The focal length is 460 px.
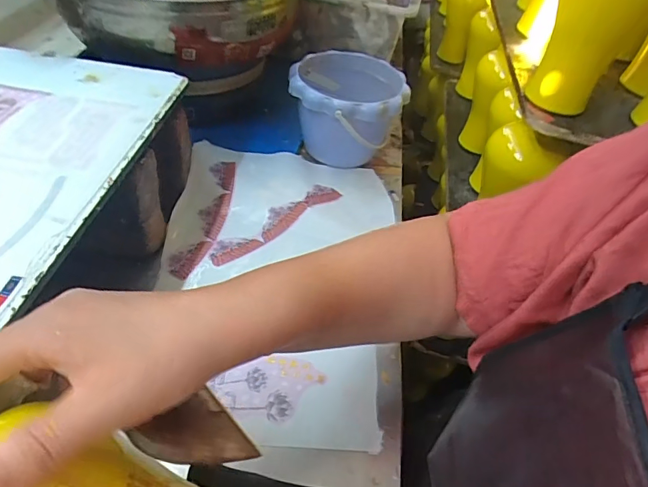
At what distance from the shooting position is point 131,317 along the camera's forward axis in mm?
210

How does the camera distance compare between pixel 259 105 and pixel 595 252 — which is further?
pixel 259 105

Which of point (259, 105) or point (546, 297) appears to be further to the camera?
point (259, 105)

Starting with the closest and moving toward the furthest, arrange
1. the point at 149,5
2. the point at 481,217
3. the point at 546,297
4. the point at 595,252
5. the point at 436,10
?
the point at 595,252 < the point at 546,297 < the point at 481,217 < the point at 149,5 < the point at 436,10

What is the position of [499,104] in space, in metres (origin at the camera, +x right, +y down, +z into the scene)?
(0.261, -0.207, 0.694)

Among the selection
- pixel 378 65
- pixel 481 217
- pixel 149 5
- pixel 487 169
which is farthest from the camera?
pixel 378 65

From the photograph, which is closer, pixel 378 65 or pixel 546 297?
pixel 546 297

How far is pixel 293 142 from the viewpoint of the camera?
703 mm

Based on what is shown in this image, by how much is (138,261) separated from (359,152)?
0.32 meters

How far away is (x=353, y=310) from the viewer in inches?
11.33

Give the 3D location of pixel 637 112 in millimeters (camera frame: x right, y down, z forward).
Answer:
(349, -146, 520)

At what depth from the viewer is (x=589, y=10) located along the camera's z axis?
454 mm

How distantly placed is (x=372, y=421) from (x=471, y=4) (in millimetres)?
1037

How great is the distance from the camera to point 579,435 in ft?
0.66

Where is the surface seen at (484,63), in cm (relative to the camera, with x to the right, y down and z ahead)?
(26.4, -29.6, 76.8)

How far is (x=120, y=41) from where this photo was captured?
544 mm

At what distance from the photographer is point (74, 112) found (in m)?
0.45

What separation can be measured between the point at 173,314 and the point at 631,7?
488 mm

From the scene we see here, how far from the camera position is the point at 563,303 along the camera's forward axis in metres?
0.27

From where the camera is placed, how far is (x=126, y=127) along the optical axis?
1.433ft

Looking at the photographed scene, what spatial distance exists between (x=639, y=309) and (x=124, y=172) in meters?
0.38

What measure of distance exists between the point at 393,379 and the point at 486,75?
1.877ft

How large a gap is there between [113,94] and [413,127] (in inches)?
44.35
